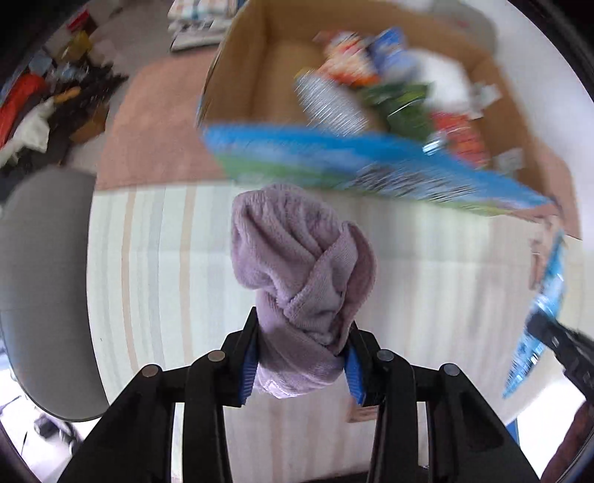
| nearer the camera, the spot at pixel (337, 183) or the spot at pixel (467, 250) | the spot at pixel (337, 183) |
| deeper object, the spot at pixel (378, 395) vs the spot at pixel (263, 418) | the spot at pixel (263, 418) |
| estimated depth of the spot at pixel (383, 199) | 23.1 centimetres |
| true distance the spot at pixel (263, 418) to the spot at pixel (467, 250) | 32.7 centimetres |
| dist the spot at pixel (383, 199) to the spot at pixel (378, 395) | 20.9 centimetres |
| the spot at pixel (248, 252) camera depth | 8.6 centimetres |
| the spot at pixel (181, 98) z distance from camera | 22.4 centimetres |
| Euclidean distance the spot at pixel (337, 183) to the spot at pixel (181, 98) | 24.0 centimetres |
